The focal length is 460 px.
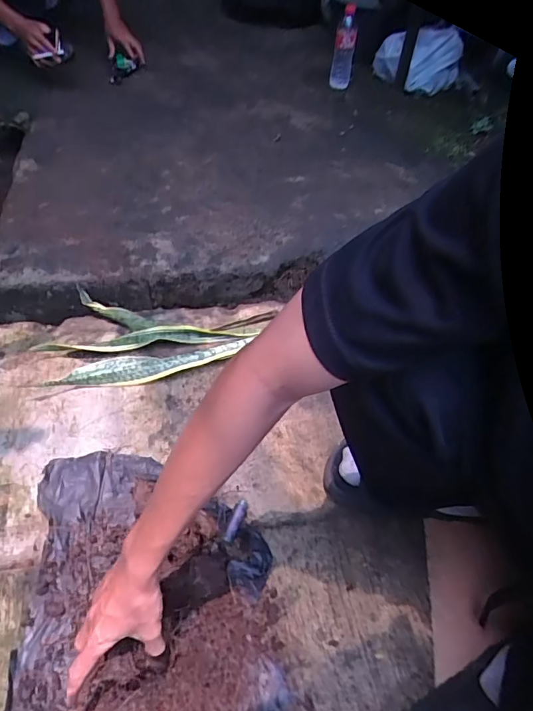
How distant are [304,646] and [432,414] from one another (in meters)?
0.42

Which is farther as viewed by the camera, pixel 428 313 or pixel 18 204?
pixel 18 204

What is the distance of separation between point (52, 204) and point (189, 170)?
351 millimetres

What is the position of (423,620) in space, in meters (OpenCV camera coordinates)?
(0.206, 0.348, 0.606)

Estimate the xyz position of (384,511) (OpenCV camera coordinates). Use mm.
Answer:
(172, 228, 675)

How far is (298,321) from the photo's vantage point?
332 mm

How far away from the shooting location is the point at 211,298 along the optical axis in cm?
104.9

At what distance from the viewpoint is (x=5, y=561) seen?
0.63 meters

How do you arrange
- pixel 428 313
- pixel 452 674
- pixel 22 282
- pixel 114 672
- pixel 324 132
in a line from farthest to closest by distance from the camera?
pixel 324 132
pixel 22 282
pixel 452 674
pixel 114 672
pixel 428 313

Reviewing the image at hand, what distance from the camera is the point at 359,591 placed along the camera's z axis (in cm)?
62.2

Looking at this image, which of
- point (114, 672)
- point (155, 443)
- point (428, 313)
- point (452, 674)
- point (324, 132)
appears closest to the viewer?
point (428, 313)

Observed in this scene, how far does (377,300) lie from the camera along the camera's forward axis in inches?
11.29

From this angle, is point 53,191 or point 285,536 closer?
point 285,536

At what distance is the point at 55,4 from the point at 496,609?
1.99 m

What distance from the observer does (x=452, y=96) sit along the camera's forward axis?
1468 millimetres

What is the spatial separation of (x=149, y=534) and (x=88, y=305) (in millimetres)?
596

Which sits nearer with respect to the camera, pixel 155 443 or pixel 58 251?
pixel 155 443

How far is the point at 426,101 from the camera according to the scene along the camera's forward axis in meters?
1.48

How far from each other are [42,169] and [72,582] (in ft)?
3.31

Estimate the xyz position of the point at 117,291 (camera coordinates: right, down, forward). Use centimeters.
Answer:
(-32.4, -13.9, 100.4)

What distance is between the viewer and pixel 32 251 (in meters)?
1.03

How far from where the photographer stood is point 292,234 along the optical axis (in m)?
1.09

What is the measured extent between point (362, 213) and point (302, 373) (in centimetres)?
92.6
